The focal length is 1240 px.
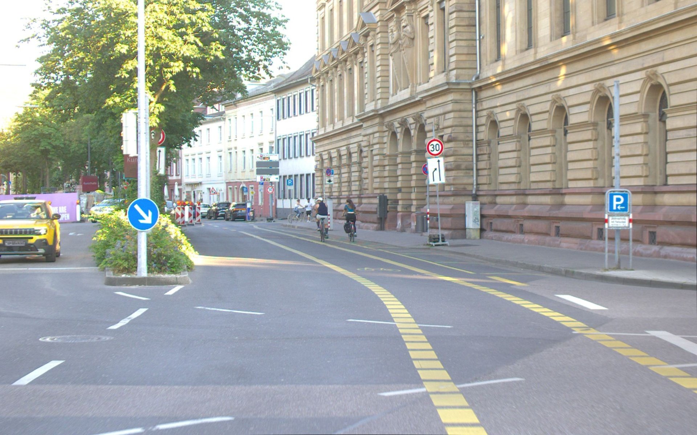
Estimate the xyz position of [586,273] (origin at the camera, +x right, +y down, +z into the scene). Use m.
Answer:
(5.20, 1.30, 26.90)

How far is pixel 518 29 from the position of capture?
42.9 m

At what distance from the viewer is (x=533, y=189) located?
41.6 meters

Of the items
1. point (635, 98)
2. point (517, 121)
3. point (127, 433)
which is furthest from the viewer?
point (517, 121)

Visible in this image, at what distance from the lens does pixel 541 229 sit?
3945cm

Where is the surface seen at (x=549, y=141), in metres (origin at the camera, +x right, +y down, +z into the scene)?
(6.41, -2.25, 39.15)

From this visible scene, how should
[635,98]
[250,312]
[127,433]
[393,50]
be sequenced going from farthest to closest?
[393,50]
[635,98]
[250,312]
[127,433]

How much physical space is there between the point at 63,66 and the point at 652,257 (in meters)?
17.2

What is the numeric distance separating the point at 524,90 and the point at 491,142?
424cm

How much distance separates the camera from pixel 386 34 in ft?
199

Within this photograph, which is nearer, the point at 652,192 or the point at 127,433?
the point at 127,433

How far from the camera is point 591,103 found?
1401 inches

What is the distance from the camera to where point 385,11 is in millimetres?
60864

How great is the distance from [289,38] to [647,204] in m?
10.5

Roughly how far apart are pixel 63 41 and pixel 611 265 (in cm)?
1620

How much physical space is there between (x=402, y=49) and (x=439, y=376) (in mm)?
45662

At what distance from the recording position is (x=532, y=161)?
41.5 m

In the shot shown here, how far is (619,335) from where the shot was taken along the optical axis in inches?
565

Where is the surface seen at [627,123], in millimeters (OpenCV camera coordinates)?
(7455, -2376, 33012)

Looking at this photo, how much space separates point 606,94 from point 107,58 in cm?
1387

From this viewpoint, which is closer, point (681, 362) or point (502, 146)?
point (681, 362)

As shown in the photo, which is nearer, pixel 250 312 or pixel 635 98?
pixel 250 312

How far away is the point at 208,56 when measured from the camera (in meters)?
32.5
